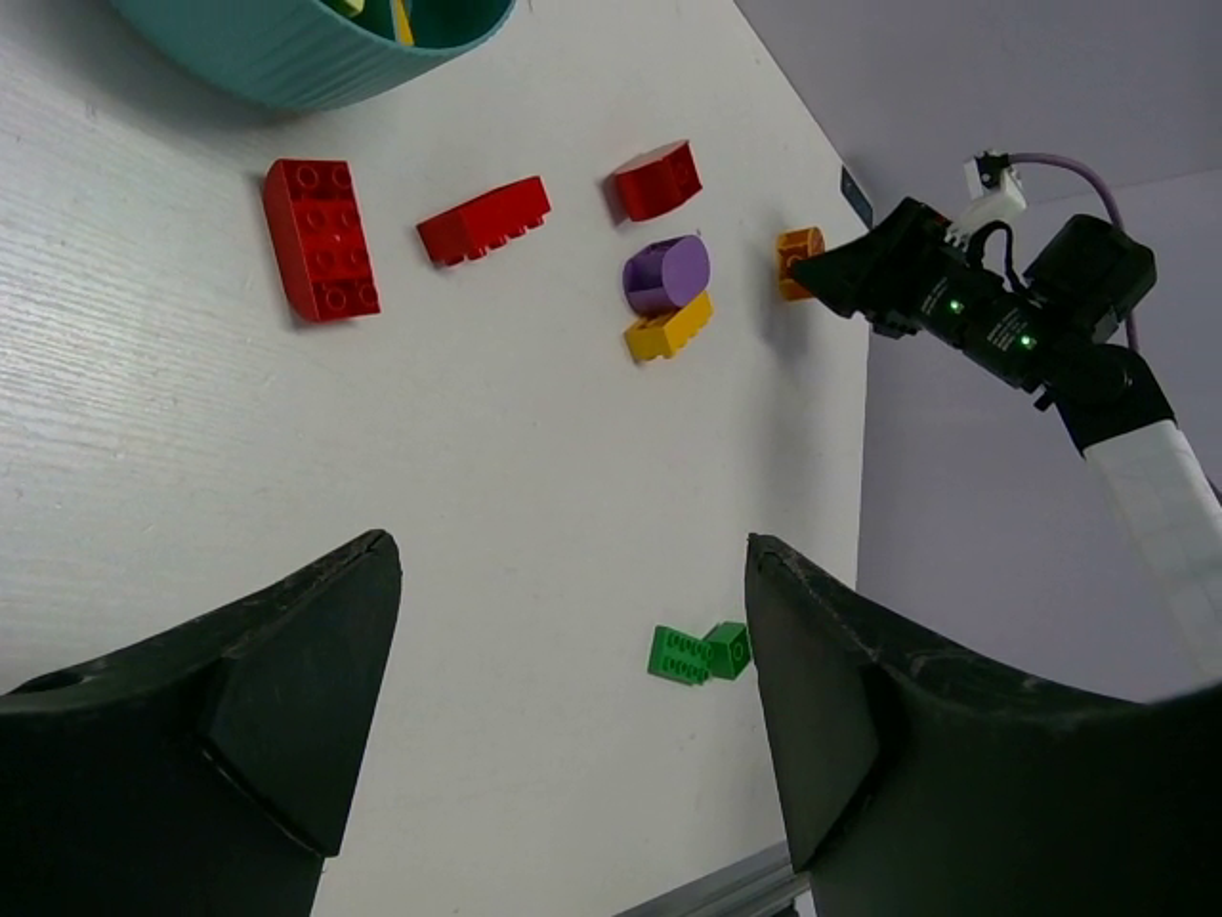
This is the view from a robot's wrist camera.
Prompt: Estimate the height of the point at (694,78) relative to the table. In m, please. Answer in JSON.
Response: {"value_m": 0.000}

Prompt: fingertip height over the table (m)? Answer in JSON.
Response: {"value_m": 0.195}

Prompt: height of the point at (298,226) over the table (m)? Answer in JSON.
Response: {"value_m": 0.019}

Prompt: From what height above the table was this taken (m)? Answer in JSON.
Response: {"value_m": 0.292}

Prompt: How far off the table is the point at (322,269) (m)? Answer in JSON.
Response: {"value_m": 0.021}

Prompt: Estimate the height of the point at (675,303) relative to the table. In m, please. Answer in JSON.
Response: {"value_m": 0.030}

